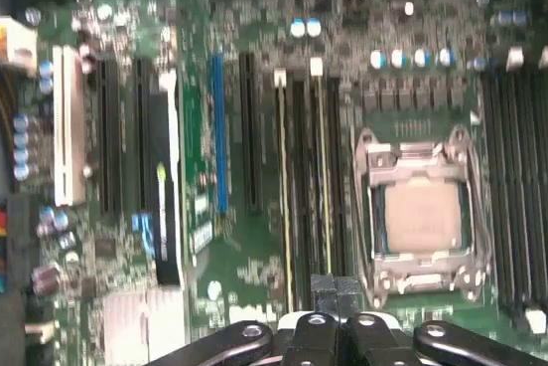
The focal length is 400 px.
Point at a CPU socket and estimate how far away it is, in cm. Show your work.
Position in the image: (422, 234)
Edges: (415, 143), (427, 291)
Size in pixels = √((427 − 415)² + (291 − 143)²) = 148 px
True size ≈ 8.5 cm
Distance from the camera = focal length × true size / size in pixels = 400 × 8.5 / 148 = 23.0 cm
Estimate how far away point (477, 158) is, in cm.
23.3
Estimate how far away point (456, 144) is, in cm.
23.0
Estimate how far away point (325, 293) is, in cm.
14.8
